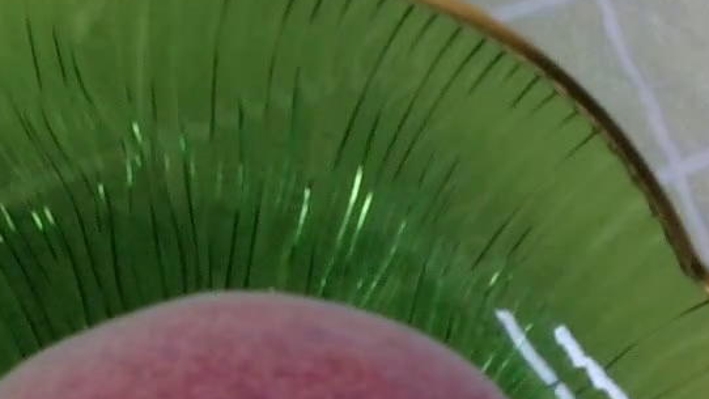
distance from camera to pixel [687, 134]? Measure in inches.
Pixel [687, 134] is at a depth of 9.5 in.

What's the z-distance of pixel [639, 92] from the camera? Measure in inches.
The camera sees pixel [639, 92] at a depth of 9.4 in.

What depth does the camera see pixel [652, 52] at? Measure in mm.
The camera sees pixel [652, 52] at a depth of 242 mm.

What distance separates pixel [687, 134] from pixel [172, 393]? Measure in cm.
A string stretched from pixel [687, 134] to pixel [172, 393] would measure 16.9 cm.

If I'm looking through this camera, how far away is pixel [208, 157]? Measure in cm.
The range from the camera to pixel [208, 157] is 18.4 cm.

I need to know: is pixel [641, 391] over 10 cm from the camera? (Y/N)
Y

